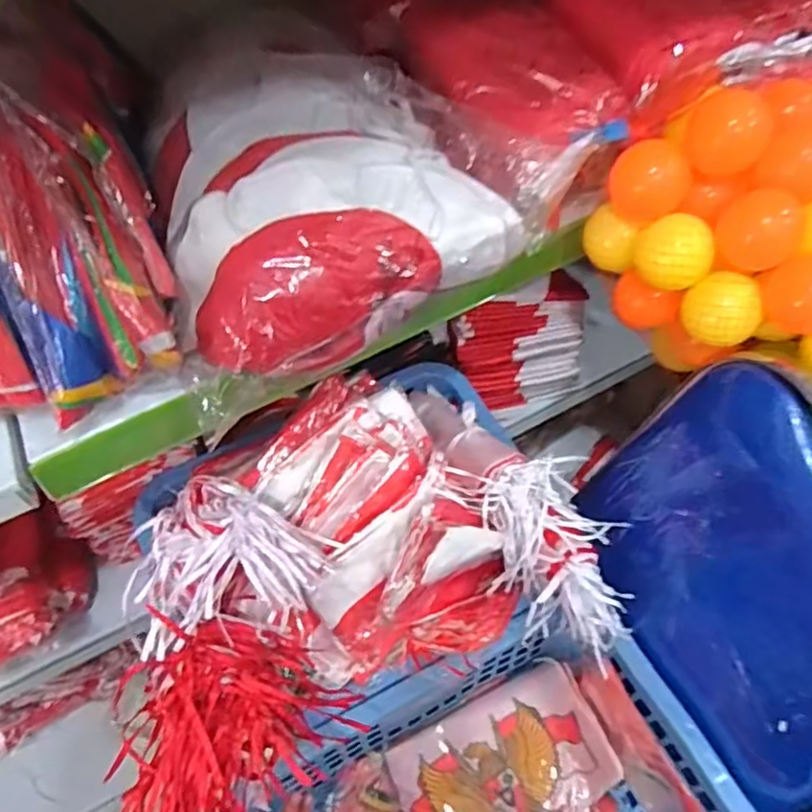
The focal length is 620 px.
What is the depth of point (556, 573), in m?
0.556
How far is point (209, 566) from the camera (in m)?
0.482
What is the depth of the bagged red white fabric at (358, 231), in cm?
53.1
